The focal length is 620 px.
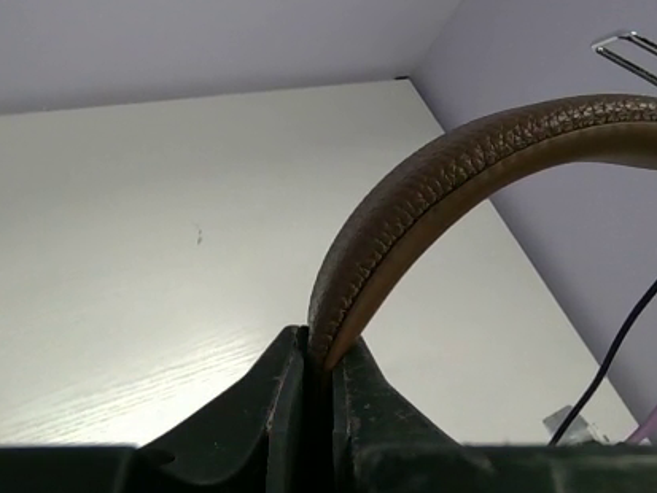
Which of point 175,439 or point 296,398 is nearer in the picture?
point 175,439

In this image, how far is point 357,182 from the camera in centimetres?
81.6

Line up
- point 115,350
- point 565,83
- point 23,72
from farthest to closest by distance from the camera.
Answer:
1. point 565,83
2. point 23,72
3. point 115,350

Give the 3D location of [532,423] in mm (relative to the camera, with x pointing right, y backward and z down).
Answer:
(244, -727, 212)

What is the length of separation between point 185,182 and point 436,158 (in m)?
0.61

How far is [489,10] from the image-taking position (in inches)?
34.19

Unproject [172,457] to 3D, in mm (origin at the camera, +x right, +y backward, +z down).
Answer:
(-18, -73, 25)

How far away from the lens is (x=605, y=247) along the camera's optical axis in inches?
31.74

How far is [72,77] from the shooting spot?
66.3cm

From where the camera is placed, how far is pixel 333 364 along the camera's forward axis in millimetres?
118

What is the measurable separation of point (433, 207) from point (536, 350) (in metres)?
0.73

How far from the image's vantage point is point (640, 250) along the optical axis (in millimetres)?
770

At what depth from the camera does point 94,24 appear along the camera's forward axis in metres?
0.62

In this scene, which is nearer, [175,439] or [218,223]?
[175,439]

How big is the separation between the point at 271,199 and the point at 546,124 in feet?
2.07

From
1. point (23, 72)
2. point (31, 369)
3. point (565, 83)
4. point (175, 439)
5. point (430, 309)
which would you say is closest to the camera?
point (175, 439)

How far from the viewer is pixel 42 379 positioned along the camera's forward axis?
525mm

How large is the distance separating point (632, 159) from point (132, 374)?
513 millimetres

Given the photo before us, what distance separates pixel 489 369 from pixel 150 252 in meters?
0.41

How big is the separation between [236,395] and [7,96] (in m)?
0.65

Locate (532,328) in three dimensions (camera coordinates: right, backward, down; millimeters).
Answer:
(270, -812, 109)

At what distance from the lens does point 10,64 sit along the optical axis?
0.61m

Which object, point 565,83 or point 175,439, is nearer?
point 175,439
